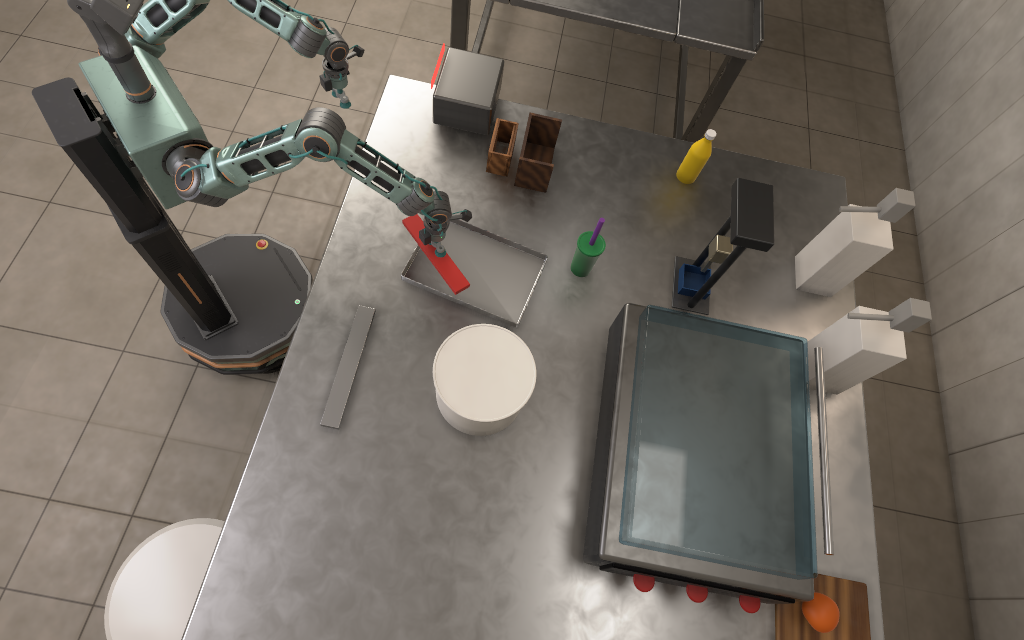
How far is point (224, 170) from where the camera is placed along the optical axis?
142.2 cm

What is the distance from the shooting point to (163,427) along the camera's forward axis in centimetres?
238.3

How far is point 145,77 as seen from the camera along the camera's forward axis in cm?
145.0

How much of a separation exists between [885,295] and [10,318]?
3977 millimetres

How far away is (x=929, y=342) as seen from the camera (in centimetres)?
299.0

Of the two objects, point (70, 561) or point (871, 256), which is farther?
point (70, 561)

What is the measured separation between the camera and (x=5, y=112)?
114.10 inches

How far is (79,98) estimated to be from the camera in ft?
4.955

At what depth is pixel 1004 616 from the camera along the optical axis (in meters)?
2.317

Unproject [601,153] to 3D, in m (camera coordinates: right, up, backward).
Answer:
(0.313, 0.582, -2.133)

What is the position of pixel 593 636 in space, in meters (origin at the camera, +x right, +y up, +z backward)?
(0.198, -0.771, -1.485)

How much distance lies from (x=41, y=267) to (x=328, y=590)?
6.963 feet

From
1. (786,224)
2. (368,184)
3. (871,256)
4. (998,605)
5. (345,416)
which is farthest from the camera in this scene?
(998,605)

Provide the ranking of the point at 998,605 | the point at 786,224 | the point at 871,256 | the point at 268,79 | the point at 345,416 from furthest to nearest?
the point at 268,79 > the point at 998,605 > the point at 786,224 > the point at 871,256 > the point at 345,416

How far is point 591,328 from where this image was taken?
1839mm

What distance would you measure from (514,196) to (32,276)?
2122 mm

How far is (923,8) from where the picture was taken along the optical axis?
3.645 meters

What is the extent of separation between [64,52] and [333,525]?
9.992 feet

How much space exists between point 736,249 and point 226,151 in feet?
4.232

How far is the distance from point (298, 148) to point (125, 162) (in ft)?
1.794

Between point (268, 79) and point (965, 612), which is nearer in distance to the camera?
point (965, 612)

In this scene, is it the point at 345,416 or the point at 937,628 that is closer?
the point at 345,416

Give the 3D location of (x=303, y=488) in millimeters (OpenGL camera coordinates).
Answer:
(-529, -427, -1547)
